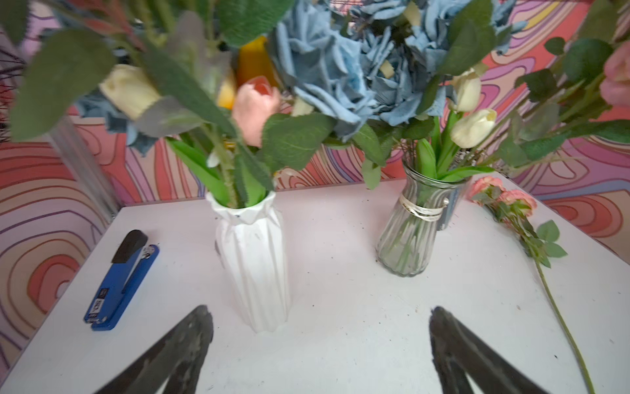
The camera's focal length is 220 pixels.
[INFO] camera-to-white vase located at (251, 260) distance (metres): 0.24
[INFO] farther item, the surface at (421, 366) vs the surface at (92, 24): surface at (421, 366)
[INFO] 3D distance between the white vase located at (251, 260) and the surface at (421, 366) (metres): 0.29
